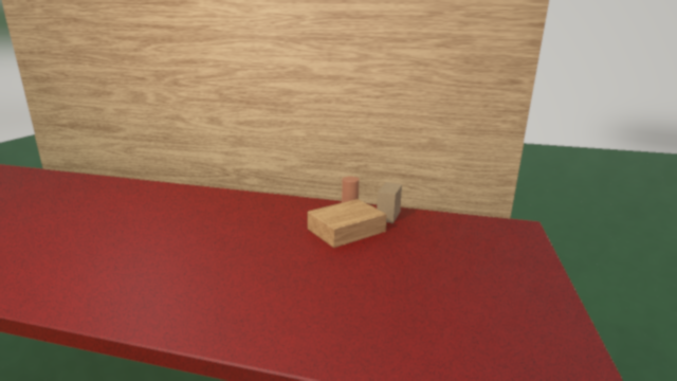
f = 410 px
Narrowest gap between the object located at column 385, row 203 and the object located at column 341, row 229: 18 mm
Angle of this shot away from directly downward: 69°
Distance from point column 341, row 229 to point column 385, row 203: 145 mm
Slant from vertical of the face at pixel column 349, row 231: 1°
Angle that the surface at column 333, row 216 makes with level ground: 0°
